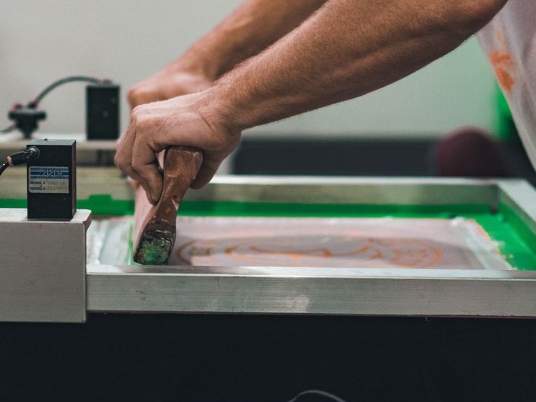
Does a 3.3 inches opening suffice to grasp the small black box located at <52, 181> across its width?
Yes
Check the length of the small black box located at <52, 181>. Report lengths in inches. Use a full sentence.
Tip to tip, the small black box located at <52, 181> measures about 2.3 inches.
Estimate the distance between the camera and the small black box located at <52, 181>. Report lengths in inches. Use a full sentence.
The estimated depth of the small black box located at <52, 181> from the camera is 38.6 inches.
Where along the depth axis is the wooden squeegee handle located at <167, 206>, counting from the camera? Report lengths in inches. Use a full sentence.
Along the camera's viewing axis, the wooden squeegee handle located at <167, 206> is 43.1 inches out.
